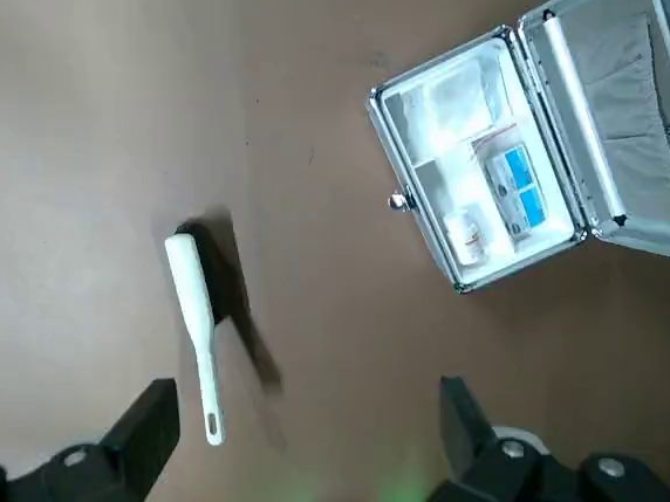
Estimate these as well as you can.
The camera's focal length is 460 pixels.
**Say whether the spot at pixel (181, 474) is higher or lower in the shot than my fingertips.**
Lower

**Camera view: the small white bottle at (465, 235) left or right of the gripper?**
Right

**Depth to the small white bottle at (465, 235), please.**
Roughly 20.1 in

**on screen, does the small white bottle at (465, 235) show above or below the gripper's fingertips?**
Above

